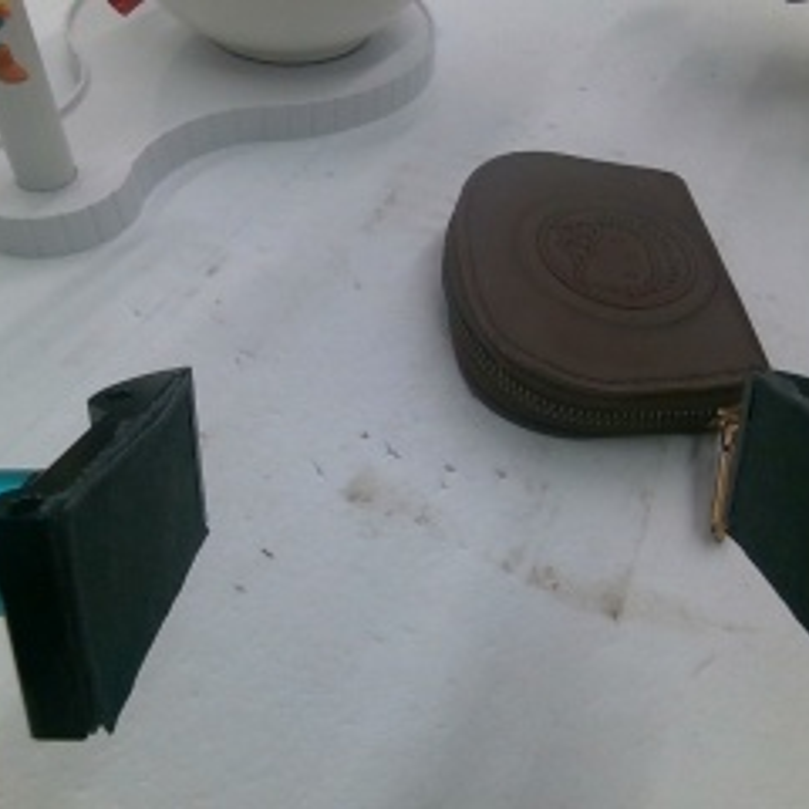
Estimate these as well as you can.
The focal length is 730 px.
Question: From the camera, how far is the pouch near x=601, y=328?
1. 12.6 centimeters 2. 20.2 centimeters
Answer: 2

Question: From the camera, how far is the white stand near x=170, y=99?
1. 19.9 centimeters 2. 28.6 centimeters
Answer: 2

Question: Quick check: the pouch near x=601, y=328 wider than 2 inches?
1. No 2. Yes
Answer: 2

